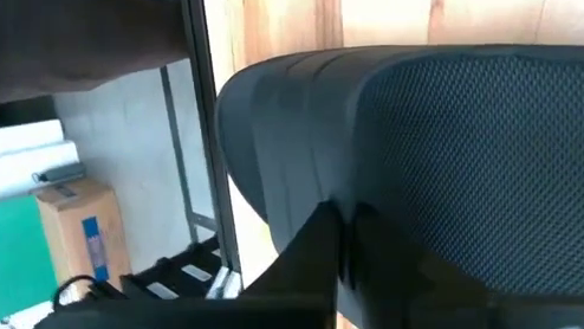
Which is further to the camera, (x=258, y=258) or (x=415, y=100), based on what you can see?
(x=258, y=258)

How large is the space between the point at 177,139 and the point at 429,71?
6.007 feet

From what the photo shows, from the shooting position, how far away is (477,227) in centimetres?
10.8

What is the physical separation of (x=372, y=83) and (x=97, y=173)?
2924 mm

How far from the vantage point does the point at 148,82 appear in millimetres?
1899

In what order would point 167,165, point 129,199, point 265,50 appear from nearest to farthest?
point 265,50, point 167,165, point 129,199

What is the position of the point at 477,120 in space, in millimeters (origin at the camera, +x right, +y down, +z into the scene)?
(51, -12, 102)

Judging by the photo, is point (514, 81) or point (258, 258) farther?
point (258, 258)

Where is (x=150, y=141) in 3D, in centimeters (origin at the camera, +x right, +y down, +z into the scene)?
(-73.3, -12.2, 203.6)

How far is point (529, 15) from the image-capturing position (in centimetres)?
11.6

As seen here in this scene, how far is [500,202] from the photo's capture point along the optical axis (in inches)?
4.07

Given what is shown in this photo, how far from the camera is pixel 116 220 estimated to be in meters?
2.59

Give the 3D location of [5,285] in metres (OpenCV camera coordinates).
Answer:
(-1.881, 0.795, 2.627)

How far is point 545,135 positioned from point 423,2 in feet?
0.22

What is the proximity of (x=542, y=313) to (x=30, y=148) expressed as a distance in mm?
3363

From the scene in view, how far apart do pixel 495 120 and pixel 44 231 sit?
316.6 cm

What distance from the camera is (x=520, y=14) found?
0.384ft

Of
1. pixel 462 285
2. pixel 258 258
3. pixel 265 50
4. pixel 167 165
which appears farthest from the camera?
pixel 167 165

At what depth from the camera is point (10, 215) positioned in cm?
259.9

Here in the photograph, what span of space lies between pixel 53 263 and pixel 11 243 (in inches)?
11.35

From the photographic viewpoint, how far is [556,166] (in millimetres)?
96

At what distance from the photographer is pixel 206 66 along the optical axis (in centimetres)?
23.5

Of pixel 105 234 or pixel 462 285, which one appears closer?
pixel 462 285
